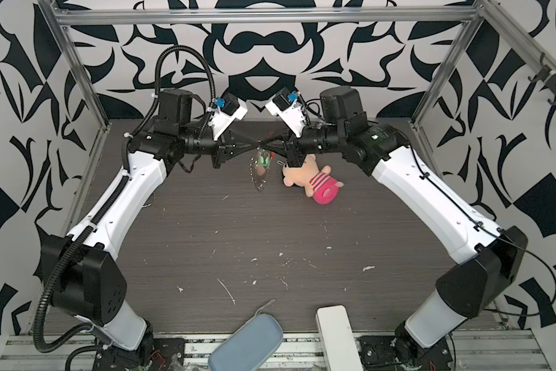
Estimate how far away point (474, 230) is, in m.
0.454
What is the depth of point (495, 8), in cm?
89.6
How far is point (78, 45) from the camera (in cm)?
104.0
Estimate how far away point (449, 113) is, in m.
1.109
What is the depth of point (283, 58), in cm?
109.8
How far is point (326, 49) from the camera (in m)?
1.074
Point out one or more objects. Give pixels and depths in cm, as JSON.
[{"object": "pink plush doll", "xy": [318, 185], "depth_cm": 98.7}]
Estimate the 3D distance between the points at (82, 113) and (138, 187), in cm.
77.6
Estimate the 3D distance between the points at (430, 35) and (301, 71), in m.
0.409
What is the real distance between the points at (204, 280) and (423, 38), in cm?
98.7
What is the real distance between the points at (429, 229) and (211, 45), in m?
0.819
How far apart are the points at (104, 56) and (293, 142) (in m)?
0.772
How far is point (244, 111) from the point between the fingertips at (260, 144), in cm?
10.7
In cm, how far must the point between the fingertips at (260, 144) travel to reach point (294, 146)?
10.8
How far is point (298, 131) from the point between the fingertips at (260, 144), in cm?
11.0
